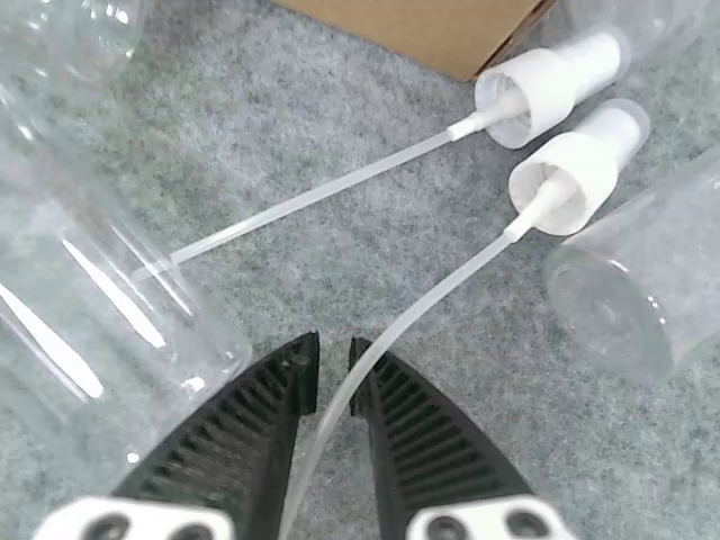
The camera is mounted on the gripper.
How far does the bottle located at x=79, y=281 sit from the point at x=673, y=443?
19 cm

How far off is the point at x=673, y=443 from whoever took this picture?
17 cm

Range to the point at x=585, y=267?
15 cm

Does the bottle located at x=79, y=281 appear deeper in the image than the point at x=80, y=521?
yep

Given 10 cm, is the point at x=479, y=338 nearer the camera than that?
nope

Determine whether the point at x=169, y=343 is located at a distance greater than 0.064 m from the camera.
yep

